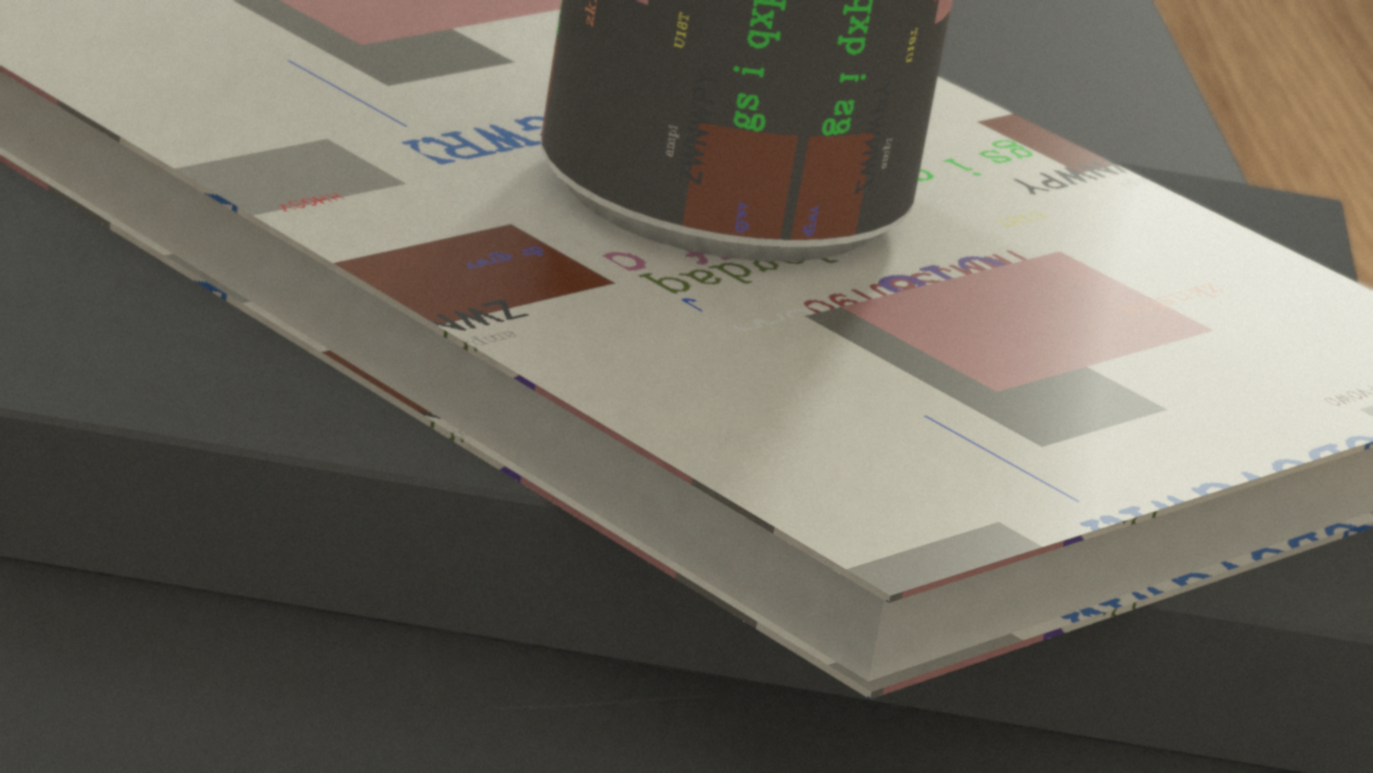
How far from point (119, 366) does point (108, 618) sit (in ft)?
0.12

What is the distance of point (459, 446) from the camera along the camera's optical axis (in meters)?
0.58

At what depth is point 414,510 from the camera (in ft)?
1.86

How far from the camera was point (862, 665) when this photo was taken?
1.750 feet

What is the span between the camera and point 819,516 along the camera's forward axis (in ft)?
1.78

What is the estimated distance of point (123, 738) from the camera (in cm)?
53.9

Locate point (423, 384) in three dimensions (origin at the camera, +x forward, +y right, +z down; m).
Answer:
(0.582, -0.034, 0.000)

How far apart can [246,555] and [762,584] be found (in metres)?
0.07

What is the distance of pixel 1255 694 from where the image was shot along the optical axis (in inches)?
22.49

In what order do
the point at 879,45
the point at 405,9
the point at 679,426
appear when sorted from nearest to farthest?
1. the point at 679,426
2. the point at 879,45
3. the point at 405,9

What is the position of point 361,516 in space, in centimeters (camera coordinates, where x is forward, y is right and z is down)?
(56.9, -4.1, 1.6)

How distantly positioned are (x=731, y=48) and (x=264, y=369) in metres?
0.07

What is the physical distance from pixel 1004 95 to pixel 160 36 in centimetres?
19.0

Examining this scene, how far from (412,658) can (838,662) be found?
0.06 meters

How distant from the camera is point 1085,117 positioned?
785 mm

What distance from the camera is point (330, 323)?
594 mm

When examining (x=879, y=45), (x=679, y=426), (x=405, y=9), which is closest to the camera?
(x=679, y=426)

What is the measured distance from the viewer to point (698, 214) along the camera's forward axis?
604 mm

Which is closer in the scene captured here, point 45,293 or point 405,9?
point 45,293

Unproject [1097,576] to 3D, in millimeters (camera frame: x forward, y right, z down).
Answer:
(559, 51, 24)

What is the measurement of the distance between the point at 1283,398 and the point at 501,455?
4.16 inches

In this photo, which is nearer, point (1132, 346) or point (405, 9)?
point (1132, 346)

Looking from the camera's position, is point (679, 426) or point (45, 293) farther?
point (45, 293)
